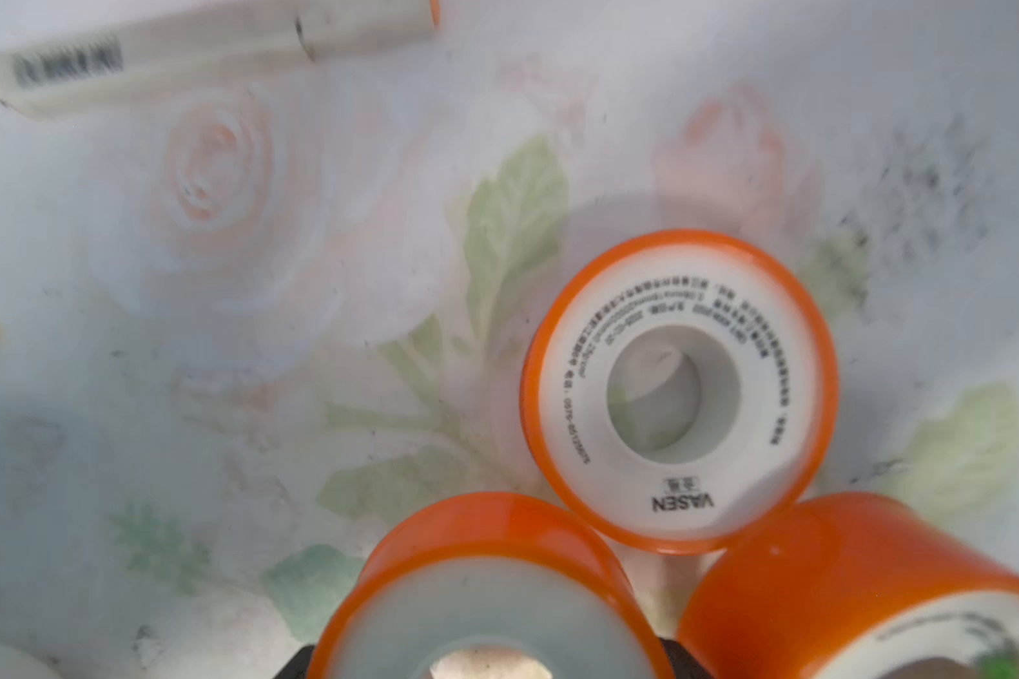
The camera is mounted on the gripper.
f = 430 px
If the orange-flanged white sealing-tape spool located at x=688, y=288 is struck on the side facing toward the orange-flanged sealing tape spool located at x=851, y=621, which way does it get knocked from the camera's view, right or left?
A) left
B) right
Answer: A
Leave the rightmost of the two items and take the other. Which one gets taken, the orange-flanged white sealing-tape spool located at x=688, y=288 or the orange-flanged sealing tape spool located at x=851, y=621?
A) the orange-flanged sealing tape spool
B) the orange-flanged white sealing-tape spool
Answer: B
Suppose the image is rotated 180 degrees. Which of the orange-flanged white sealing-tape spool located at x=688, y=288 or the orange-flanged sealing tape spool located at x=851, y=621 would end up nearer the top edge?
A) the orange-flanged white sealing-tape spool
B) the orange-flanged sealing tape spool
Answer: B
